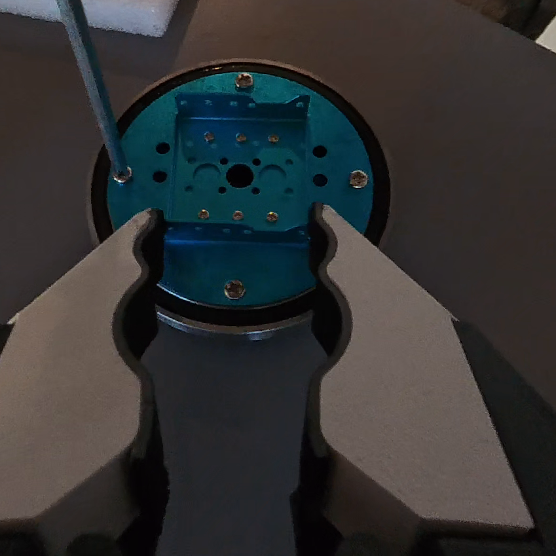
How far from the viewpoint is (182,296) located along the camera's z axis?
0.15 m

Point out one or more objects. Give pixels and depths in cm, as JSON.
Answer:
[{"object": "blue round plate", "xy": [350, 139], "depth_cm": 16.5}]

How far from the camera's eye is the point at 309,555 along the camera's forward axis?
0.475 feet

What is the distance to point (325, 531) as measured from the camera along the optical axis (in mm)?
145

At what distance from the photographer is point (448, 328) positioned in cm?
9.5

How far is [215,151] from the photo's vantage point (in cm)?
16.0

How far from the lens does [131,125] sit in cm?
16.3

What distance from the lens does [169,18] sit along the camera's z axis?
0.20 m
